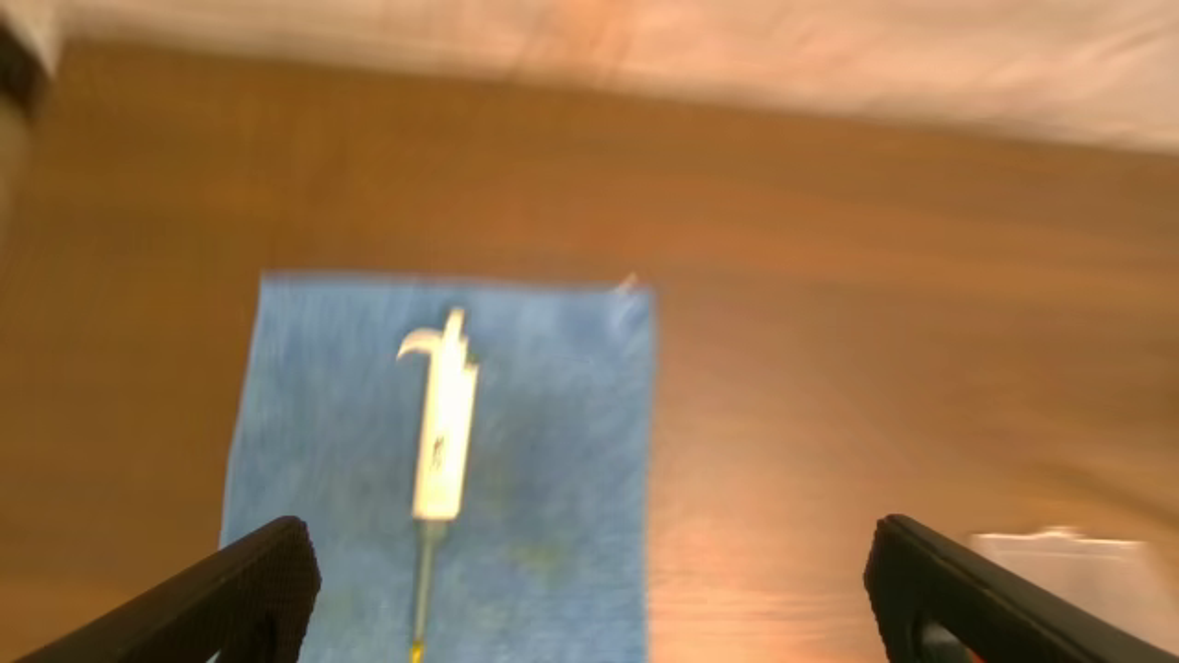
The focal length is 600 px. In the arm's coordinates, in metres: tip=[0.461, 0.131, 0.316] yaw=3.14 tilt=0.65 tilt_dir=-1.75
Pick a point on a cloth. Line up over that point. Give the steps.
Cloth: pixel (538, 601)
Spot straight below the gripper: (543, 466)
Gap right in the picture ≈ 0.000 m
Gap up in the picture ≈ -0.087 m
Picture right, in the arm's axes = (cos(yaw), sin(yaw)) = (cos(3.14), sin(3.14)) = (-1.000, 0.002)
Picture up, in the arm's axes = (-sin(yaw), cos(yaw)) = (-0.002, -1.000)
Move = gap right · picture right + gap up · picture up = 0.000 · (-1.000, 0.002) + (-0.087) · (-0.002, -1.000) = (0.000, 0.087) m
Goal = tip + move = (0.461, 0.131) + (0.000, 0.087) = (0.461, 0.218) m
Length of the move = √(0.000² + 0.087²) = 0.087 m
Lined up already (within 0.02 m)? 0.087 ≥ 0.02, so no
